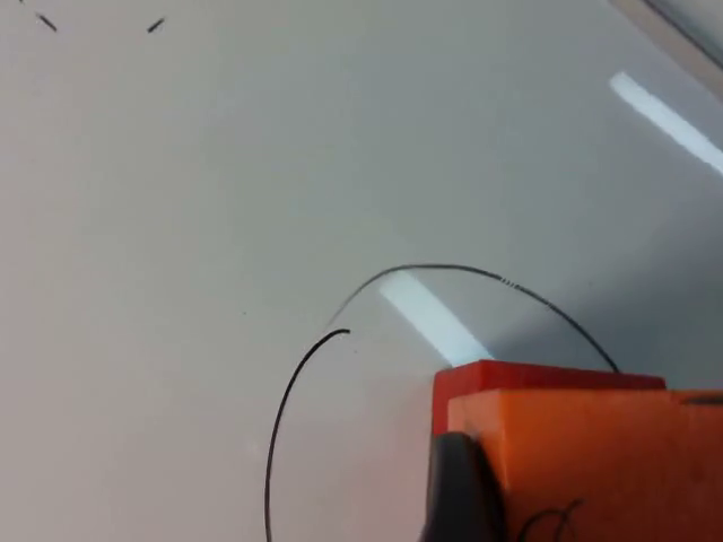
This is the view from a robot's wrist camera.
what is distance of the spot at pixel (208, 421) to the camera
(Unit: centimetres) 21.5 centimetres.
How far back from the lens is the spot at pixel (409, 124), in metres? 0.250 metres.
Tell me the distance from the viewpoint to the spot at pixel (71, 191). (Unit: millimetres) 228 millimetres.
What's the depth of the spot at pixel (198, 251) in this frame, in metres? 0.228 metres.
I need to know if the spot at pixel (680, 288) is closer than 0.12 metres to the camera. No.
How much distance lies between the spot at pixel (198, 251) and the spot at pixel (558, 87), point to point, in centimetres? 14.7 centimetres.
